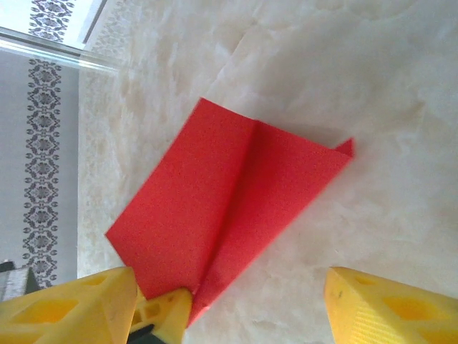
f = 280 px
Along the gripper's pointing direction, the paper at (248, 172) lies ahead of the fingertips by 0.09 m.
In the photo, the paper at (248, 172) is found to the right of the gripper.
